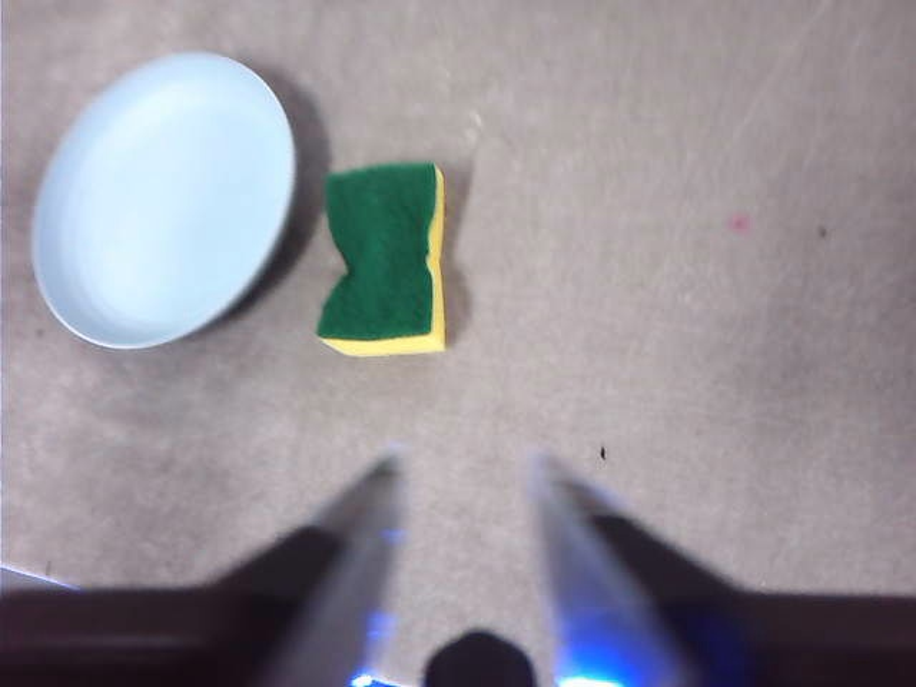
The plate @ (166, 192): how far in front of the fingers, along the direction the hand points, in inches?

12.8in.

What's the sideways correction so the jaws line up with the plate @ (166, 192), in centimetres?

20.1cm left.

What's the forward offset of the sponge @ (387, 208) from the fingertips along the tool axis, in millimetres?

232mm.

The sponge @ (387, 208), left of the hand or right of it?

Left.

